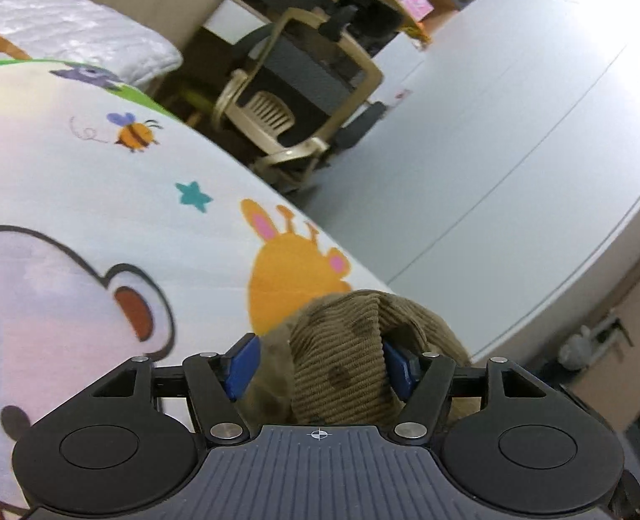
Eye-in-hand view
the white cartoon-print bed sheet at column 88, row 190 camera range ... 8.1 inches
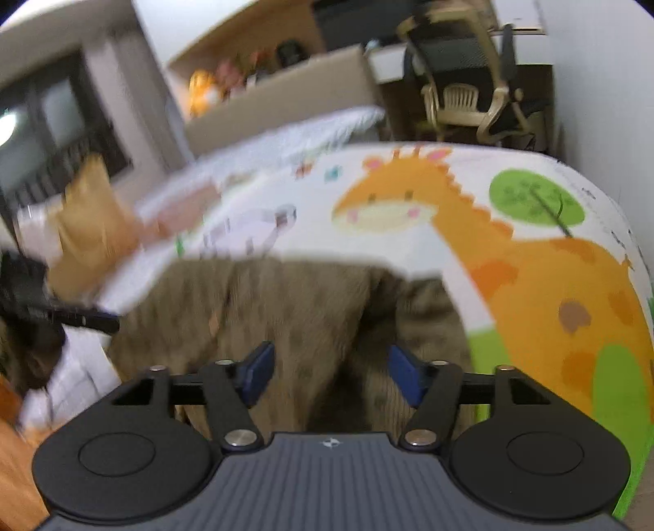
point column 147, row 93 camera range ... 85.3 inches
